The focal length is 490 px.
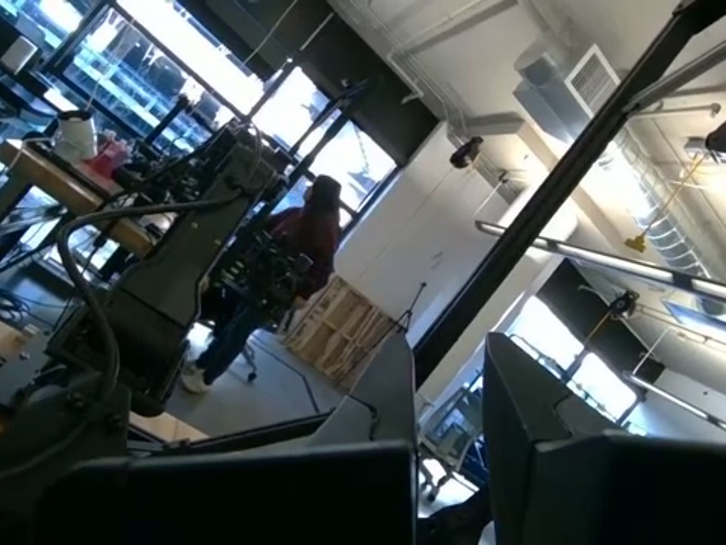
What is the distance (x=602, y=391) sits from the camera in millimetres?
4913

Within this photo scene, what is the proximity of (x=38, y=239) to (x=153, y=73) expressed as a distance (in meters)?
1.76

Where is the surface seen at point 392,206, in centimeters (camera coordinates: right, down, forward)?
(28.8, -62.6, 468.8)

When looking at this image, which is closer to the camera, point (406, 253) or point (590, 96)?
point (590, 96)

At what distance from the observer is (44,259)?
2.74 metres

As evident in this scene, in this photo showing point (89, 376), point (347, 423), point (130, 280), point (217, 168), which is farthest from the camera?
point (217, 168)

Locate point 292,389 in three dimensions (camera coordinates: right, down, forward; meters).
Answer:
(-0.580, 0.980, 4.129)

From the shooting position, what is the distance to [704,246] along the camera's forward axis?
3.14 m

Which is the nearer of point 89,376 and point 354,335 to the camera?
point 89,376

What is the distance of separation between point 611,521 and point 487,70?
399.1cm

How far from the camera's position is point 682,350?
4546 millimetres

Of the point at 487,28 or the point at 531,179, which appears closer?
the point at 487,28

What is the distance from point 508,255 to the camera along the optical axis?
69.7 cm

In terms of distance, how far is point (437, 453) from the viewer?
423.5 centimetres

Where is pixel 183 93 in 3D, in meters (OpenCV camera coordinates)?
(-1.390, -1.396, 3.915)

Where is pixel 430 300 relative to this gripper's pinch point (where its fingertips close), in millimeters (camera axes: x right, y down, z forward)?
(660, 261, 4761)

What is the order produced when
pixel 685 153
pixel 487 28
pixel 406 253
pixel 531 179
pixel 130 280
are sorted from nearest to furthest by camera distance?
pixel 130 280 < pixel 685 153 < pixel 487 28 < pixel 531 179 < pixel 406 253

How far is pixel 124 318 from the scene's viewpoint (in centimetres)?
35.3

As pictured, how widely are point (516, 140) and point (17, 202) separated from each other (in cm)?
340.3

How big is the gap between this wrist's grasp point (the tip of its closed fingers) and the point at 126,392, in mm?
252

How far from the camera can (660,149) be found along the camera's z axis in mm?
2985

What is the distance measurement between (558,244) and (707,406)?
2.65 m

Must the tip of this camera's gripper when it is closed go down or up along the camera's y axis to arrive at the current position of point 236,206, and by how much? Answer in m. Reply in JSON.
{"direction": "up", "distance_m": 0.079}

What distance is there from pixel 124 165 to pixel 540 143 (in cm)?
303.3

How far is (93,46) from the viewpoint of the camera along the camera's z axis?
372.8cm

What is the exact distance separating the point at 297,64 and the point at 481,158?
1909 millimetres

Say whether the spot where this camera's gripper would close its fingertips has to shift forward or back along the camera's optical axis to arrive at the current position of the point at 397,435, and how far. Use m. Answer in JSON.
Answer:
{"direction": "back", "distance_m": 0.045}
